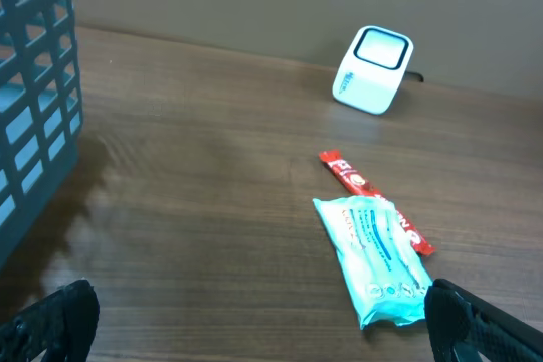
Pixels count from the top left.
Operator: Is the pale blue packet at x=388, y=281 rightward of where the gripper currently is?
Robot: yes
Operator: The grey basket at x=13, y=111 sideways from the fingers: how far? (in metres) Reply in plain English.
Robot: Lining my fingers up with the grey basket at x=13, y=111 takes a sideways move of 0.150 metres left.
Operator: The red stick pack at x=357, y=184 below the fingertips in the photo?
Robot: No.
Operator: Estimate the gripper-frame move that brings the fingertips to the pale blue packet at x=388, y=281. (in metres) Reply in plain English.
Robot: The fingertips will meet the pale blue packet at x=388, y=281 after a gripper-frame move of 0.096 metres right, 0.108 metres down and 0.123 metres forward.
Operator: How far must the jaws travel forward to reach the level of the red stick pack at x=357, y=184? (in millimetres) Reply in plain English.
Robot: Measured along the approach axis, the fingertips are short of the red stick pack at x=357, y=184 by 245 millimetres.
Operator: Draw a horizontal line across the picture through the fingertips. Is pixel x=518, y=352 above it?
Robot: No.
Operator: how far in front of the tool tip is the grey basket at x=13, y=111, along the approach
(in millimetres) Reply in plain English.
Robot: Moving straight along its axis, the tool tip reaches the level of the grey basket at x=13, y=111 after 120 millimetres.
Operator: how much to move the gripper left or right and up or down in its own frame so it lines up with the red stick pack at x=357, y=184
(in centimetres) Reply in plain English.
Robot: The sideways and vertical offset from the gripper's axis to the red stick pack at x=357, y=184 is 9.9 centimetres right and 8.5 centimetres down.
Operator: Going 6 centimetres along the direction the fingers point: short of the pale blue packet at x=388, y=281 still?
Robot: yes
